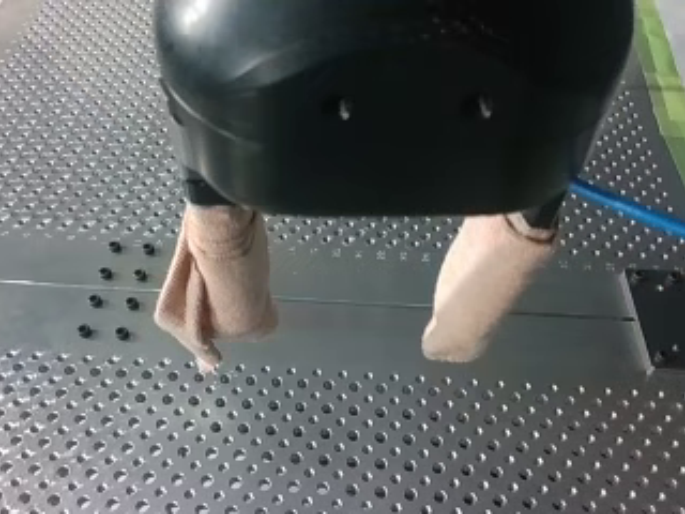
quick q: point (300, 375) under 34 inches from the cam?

yes

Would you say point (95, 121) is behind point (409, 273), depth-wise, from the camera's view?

yes

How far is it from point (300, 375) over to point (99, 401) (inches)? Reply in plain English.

Point (300, 375) and point (99, 401) sit about 6.0 inches from each other.

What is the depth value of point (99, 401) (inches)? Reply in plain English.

The estimated depth of point (99, 401) from the camera is 18.8 inches.

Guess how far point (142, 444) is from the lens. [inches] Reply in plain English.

The estimated depth of point (142, 444) from the camera is 18.0 inches.

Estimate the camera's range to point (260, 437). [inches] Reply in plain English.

Judging by eye, point (260, 437) is 18.3 inches from the camera.

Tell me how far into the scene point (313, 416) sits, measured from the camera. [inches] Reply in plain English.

Along the camera's viewing axis, point (313, 416) is 18.8 inches out.

